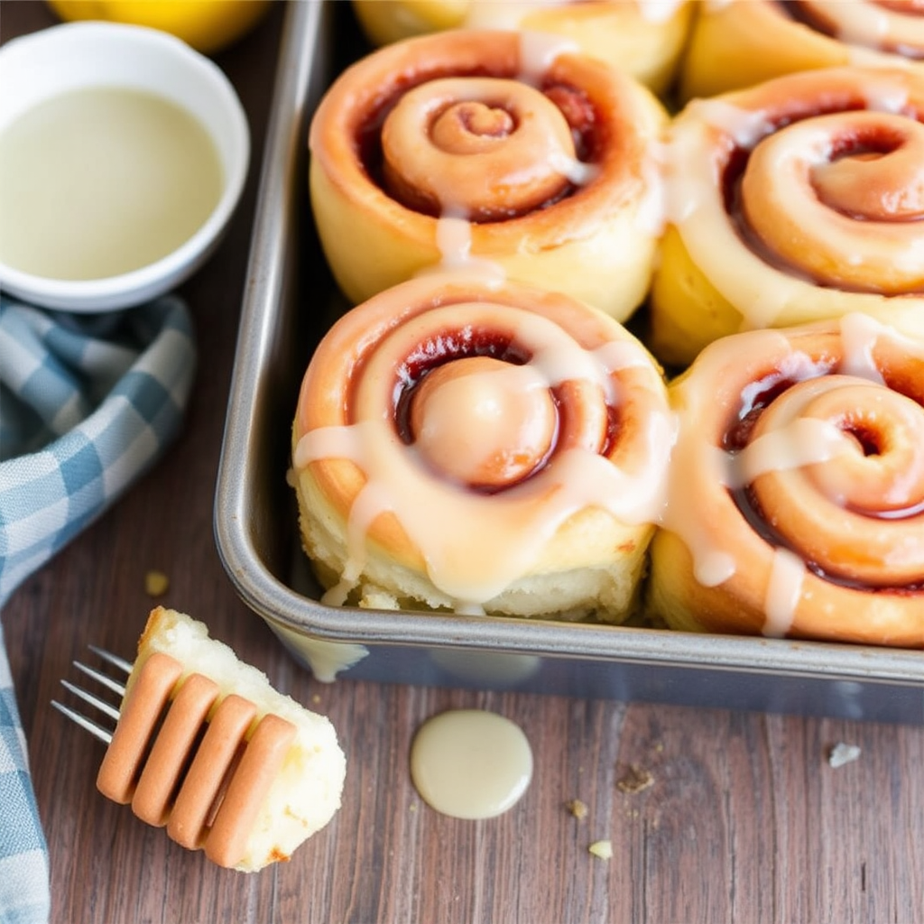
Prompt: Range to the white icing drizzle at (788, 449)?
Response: 37 cm.

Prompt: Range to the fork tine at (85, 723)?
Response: 39 cm.

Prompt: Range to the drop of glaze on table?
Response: 40 cm.

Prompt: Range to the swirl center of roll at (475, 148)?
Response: 40 cm.

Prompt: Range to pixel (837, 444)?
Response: 36 cm.

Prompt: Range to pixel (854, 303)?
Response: 39 cm.

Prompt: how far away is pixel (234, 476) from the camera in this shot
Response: 37 cm.

